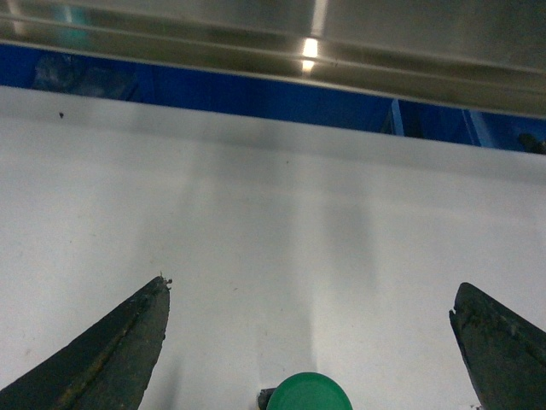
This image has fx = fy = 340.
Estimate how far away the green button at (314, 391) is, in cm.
14.3
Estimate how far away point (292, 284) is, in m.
0.25
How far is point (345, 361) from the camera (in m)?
0.22
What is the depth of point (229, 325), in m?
0.23
